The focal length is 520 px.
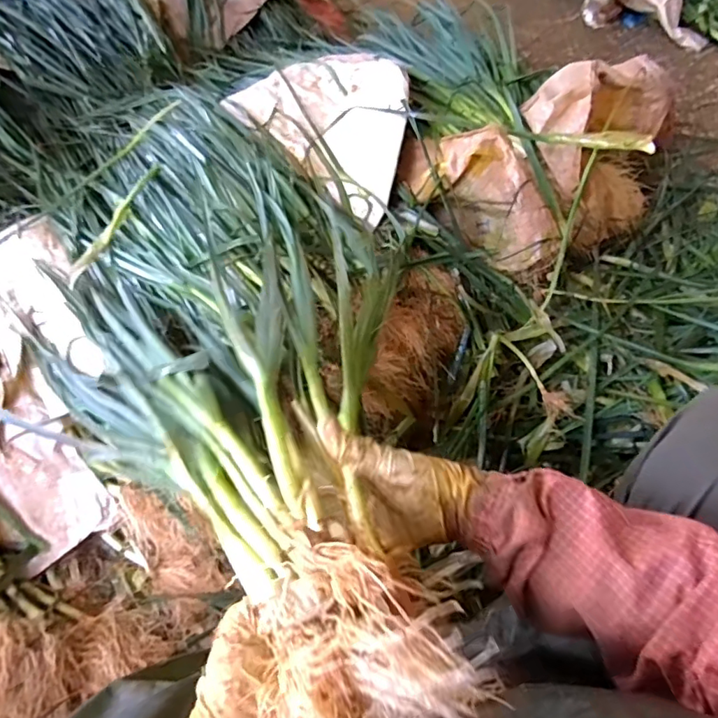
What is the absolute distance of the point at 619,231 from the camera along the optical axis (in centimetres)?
88.0

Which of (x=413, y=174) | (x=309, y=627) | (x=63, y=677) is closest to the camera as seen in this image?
(x=309, y=627)

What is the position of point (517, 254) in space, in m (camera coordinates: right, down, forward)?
(0.243, -0.160, 0.772)

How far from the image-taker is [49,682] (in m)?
0.608

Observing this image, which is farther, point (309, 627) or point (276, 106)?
point (276, 106)

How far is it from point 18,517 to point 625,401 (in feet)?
2.805

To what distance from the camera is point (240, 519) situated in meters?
0.352

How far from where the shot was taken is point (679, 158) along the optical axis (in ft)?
3.506

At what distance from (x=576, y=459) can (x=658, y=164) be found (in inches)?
28.31

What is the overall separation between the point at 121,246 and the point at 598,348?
761 mm

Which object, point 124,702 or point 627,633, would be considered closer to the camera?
point 627,633

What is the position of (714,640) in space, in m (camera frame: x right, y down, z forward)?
(0.191, 0.150, 0.271)

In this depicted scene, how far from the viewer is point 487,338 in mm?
788

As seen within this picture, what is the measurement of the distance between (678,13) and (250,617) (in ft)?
5.346

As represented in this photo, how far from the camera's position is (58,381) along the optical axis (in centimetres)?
75.4

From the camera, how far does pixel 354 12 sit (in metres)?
1.379

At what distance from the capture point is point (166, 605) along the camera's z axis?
0.694 metres

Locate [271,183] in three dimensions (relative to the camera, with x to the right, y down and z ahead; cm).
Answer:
(-13.4, -27.3, 80.2)

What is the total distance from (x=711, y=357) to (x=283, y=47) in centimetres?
109.5

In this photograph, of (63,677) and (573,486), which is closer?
(573,486)

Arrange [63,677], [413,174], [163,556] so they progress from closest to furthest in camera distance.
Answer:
1. [63,677]
2. [163,556]
3. [413,174]

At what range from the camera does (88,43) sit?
109.4cm

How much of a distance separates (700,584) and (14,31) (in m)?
1.431
